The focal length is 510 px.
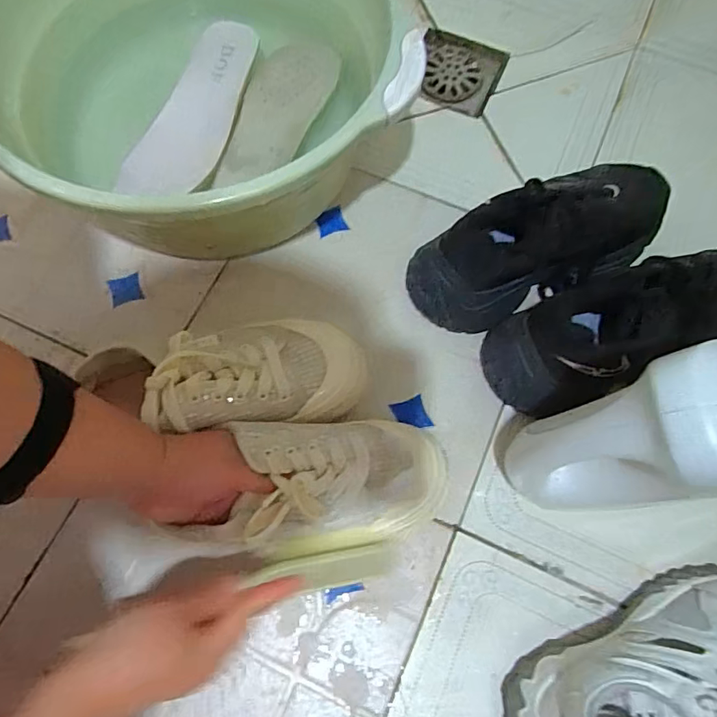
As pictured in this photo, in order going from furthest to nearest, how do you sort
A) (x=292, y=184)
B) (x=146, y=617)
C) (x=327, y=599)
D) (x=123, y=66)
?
(x=123, y=66)
(x=327, y=599)
(x=292, y=184)
(x=146, y=617)

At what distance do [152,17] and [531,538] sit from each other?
0.640 meters

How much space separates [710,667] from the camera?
333 millimetres

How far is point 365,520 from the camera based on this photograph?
15.20 inches

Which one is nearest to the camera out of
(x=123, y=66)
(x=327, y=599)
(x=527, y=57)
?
(x=327, y=599)

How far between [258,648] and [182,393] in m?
0.207

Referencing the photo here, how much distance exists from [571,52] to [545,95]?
0.229 ft

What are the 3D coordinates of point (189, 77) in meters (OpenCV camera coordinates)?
(-0.166, -0.277, 0.498)

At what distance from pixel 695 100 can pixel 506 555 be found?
1.798 feet

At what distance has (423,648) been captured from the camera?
0.396 metres

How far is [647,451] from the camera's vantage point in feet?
0.842

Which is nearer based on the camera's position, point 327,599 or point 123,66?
point 327,599

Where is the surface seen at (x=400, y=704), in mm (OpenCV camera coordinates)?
(32, 262, 383)

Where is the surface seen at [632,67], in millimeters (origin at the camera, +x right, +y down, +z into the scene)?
(322, -342, 594)

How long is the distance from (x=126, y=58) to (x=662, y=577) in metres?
0.717

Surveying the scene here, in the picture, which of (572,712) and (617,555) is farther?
(617,555)

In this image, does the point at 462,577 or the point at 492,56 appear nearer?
the point at 462,577

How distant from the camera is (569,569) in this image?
41.7cm

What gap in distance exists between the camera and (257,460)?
0.372 m

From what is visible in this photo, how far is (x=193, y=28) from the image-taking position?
1.735 ft

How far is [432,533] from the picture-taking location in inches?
16.70

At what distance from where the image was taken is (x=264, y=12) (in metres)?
0.516

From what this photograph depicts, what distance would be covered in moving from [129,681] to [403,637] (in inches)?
8.09
